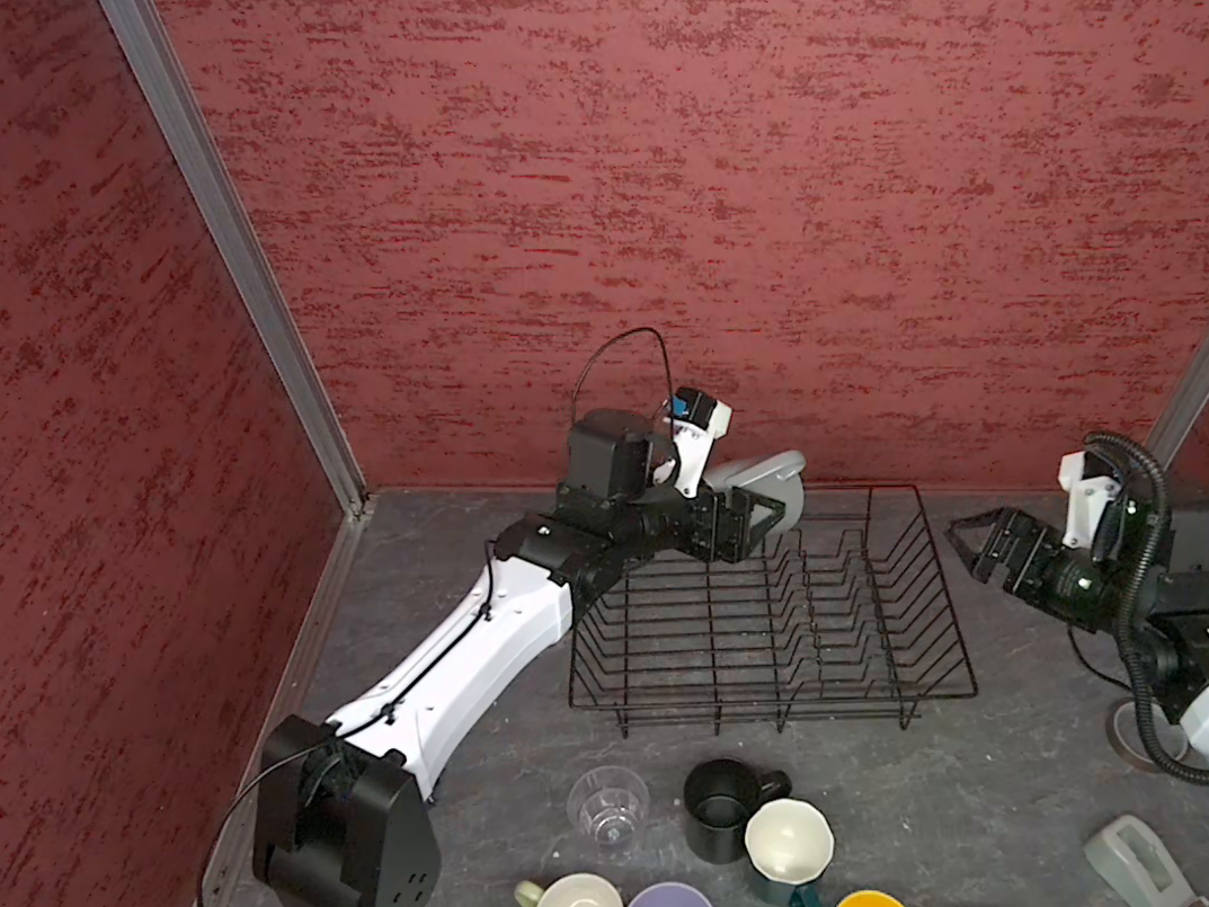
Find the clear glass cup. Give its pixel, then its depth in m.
(609, 808), 0.915 m
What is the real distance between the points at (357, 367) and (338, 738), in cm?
77.7
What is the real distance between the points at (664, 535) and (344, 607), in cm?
62.1
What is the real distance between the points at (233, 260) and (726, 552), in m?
0.70
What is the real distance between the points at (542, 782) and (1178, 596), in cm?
68.0
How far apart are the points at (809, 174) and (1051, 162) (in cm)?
26.5
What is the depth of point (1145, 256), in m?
0.98
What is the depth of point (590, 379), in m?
1.11
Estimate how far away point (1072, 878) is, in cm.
88.2
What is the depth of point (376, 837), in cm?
44.8
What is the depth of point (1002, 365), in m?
1.10
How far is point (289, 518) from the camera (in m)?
1.10
